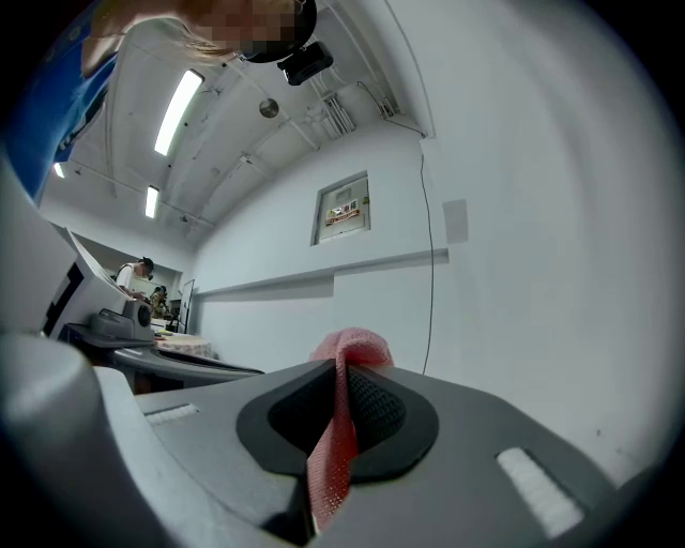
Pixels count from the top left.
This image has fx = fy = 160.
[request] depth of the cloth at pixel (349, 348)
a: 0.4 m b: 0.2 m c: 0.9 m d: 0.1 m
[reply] d
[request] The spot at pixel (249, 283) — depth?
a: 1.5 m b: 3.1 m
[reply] a
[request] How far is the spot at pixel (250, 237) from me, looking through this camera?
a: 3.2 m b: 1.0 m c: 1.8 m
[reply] c
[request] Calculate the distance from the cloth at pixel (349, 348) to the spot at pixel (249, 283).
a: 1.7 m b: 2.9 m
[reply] a
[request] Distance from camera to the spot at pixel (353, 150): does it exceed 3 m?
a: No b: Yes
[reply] a
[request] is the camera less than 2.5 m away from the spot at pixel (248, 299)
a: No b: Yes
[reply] b
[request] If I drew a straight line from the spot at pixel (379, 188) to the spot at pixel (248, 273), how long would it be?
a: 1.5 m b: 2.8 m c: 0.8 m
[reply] a
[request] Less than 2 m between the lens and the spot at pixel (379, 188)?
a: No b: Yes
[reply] b
